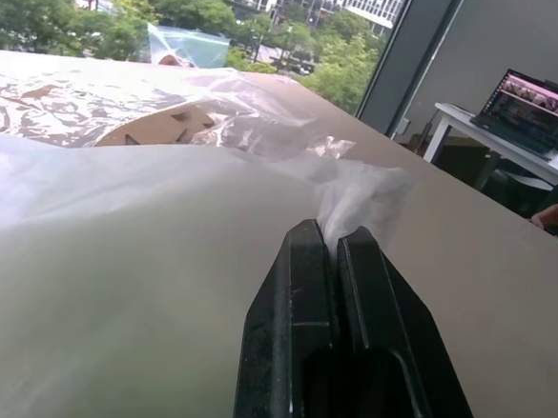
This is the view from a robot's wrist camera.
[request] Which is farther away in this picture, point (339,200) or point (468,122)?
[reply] Point (468,122)
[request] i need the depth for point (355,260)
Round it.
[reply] Around 7 centimeters
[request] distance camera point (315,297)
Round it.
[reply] Around 6 centimeters
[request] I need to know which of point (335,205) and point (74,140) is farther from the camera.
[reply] Point (74,140)
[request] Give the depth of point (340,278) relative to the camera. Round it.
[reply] Around 7 centimeters
